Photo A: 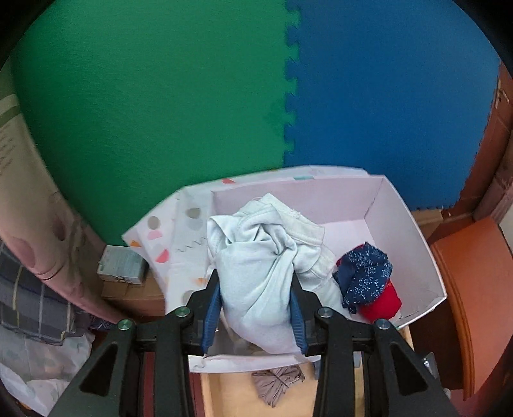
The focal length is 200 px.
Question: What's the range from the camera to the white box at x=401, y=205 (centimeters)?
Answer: Looks like 25.6cm.

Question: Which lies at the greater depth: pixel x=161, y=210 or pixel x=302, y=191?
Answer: I think pixel x=161, y=210.

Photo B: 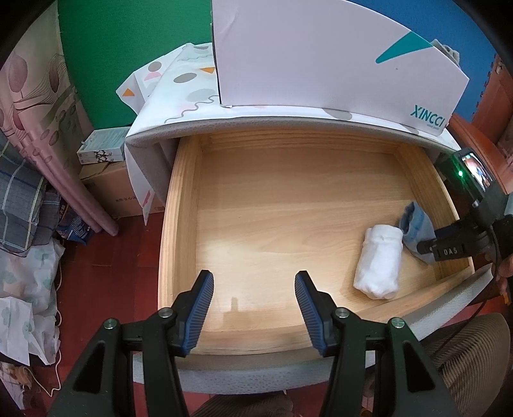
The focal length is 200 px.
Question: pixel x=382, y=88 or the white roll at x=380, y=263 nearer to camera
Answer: Closer: pixel x=382, y=88

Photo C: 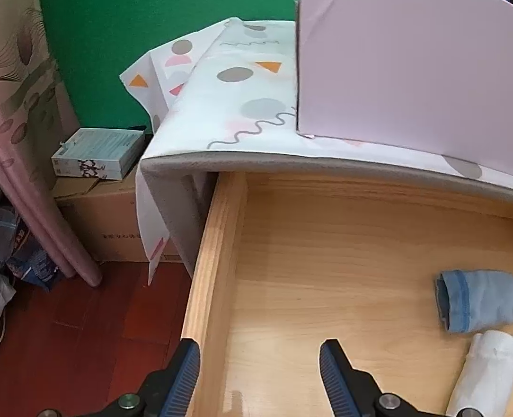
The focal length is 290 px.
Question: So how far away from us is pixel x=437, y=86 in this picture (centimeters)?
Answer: About 12.7cm from the camera.

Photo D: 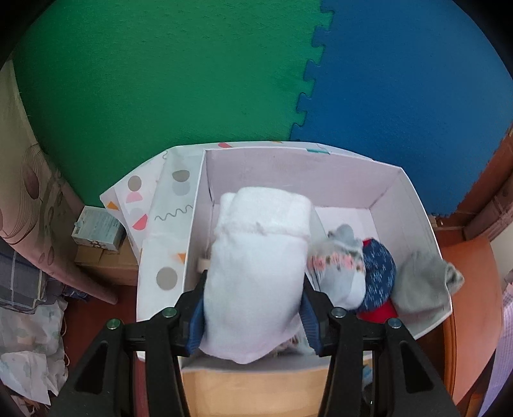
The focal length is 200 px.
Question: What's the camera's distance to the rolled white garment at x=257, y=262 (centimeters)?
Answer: The depth is 8.6cm.

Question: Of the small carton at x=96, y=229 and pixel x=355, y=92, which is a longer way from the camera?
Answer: I think the small carton at x=96, y=229.

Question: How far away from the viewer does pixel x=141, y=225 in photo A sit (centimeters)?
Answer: Its depth is about 41.5cm.

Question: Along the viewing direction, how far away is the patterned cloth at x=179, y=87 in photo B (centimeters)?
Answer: Roughly 18.3cm.

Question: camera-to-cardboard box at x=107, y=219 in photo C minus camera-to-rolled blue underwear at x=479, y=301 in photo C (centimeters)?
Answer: 34.3cm behind.

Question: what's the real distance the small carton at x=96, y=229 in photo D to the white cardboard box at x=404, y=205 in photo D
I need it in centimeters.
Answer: It's about 75.1cm.

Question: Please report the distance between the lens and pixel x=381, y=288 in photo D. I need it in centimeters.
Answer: Roughly 18.3cm.

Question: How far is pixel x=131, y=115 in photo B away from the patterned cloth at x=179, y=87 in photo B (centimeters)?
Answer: The distance is about 44.4cm.

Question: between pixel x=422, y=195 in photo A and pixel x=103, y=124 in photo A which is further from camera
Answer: That's pixel x=422, y=195 in photo A.

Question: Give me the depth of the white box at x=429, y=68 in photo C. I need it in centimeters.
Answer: I'd estimate 12.1cm.

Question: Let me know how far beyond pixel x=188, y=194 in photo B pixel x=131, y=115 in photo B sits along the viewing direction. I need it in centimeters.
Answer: The gap is 24.4cm.

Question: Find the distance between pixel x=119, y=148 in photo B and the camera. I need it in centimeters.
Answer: 42.7cm, roughly.

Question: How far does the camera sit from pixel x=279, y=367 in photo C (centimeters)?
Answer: 20.5cm.

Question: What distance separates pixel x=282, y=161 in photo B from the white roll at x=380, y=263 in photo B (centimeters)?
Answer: They're about 21.4cm apart.

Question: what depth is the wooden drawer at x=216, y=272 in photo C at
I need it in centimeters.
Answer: Around 18.9cm.

